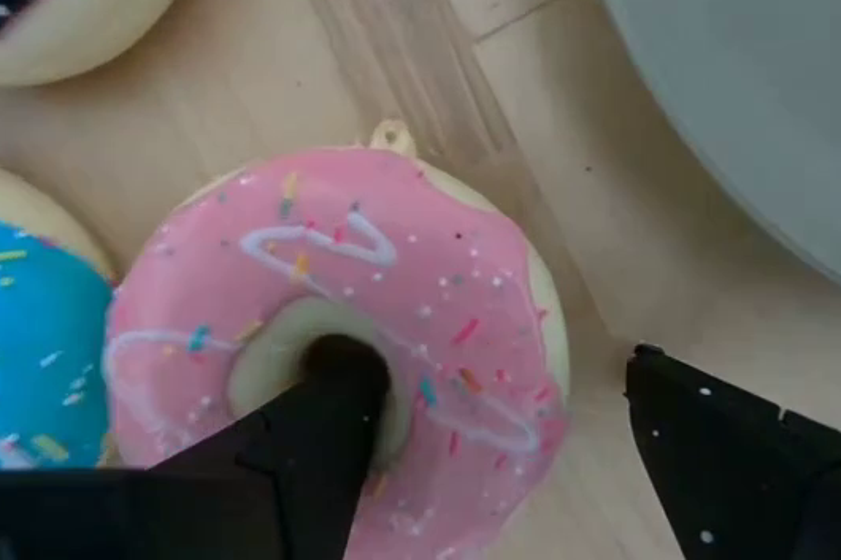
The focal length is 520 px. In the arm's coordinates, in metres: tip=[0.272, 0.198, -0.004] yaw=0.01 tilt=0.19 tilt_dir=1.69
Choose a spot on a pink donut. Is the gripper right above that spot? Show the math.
Pink donut: pixel (418, 306)
Spot straight below the gripper: (501, 364)
Offset right in the picture ~ -0.015 m
Offset up in the picture ~ 0.018 m
Picture right, in the arm's axes = (cos(yaw), sin(yaw)) = (cos(0.01), sin(0.01)) = (1.000, 0.010)
Picture up, in the arm's axes = (-sin(yaw), cos(yaw)) = (-0.010, 1.000)
Move = offset right * picture right + offset up * picture up = -0.015 * (1.000, 0.010) + 0.018 * (-0.010, 1.000) = (-0.015, 0.018) m
New position = tip + move = (0.272, 0.198) + (-0.015, 0.018) = (0.257, 0.216) m
Length of the move = sqrt((-0.015)**2 + 0.018**2) = 0.023 m
Lined up (within 0.02 m)? 0.023 >= 0.02, so no
